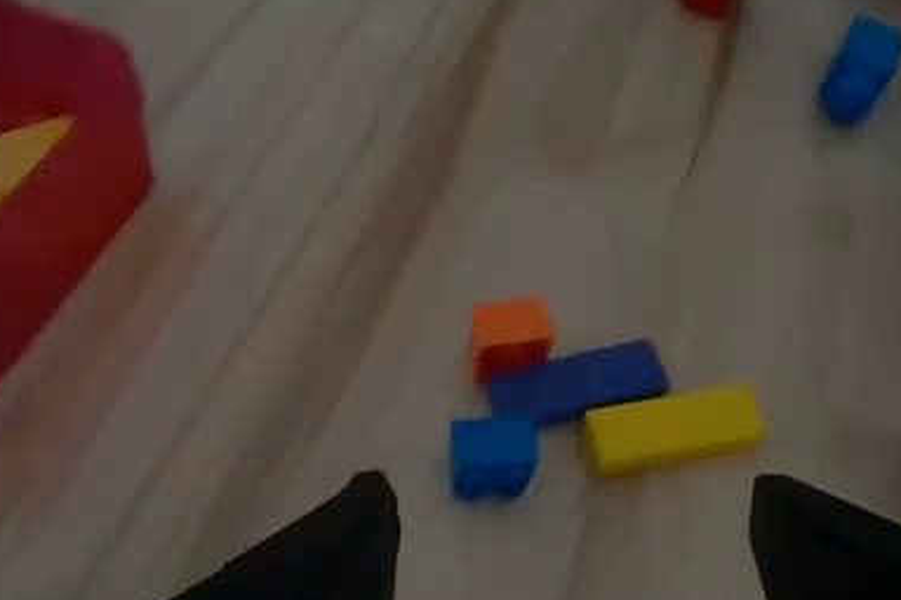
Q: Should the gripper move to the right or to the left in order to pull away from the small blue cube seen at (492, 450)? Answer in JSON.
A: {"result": "right"}
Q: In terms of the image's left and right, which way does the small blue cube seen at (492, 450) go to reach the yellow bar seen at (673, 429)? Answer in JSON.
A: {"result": "right"}
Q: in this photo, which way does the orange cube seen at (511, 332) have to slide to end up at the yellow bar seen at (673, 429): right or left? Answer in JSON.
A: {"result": "right"}
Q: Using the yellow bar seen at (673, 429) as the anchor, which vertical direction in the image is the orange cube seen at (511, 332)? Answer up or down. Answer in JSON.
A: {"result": "up"}
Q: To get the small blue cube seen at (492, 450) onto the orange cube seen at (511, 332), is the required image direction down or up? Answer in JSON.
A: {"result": "up"}
